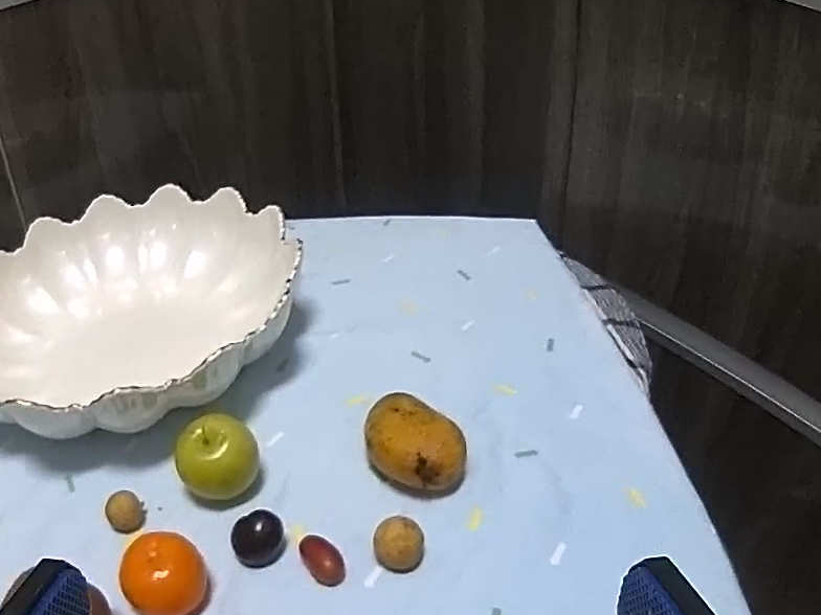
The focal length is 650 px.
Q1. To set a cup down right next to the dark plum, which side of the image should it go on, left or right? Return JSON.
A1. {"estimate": "left"}

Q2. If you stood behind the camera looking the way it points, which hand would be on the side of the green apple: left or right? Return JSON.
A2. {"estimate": "left"}

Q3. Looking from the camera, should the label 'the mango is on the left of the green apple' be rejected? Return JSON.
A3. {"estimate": "yes"}

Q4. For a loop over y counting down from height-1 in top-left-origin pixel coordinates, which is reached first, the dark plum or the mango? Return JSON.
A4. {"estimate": "the dark plum"}

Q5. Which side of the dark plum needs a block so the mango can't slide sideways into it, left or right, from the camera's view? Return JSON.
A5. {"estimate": "right"}

